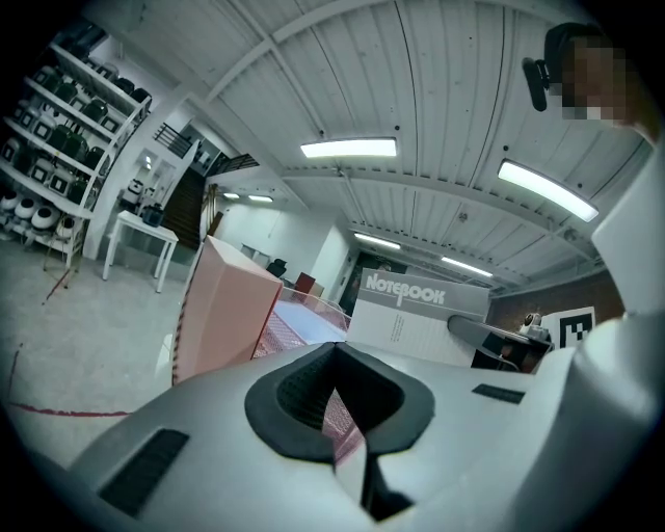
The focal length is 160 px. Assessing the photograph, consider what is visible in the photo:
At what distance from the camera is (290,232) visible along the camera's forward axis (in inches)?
157.47

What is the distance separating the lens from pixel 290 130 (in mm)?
1887

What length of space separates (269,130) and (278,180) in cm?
114.9

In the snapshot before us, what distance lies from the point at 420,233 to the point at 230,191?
19.436 ft

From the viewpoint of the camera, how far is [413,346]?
196mm

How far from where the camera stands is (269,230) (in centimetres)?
421.3

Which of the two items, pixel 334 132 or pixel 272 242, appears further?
pixel 272 242

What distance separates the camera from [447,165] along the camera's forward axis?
4.781 ft

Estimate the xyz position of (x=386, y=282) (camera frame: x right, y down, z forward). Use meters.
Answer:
(0.083, 0.027, 0.239)

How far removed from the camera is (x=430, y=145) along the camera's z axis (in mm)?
1340

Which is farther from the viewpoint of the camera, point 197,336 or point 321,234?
point 321,234

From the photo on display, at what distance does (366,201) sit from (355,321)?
3.202 m

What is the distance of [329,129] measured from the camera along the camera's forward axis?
168.4 centimetres

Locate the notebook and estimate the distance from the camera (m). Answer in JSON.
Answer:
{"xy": [416, 313], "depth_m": 0.207}

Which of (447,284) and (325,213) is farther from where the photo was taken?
(325,213)

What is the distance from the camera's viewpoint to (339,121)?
4.973 ft

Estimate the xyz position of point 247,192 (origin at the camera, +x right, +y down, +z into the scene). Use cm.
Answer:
(-271.0, -231.6, 438.0)
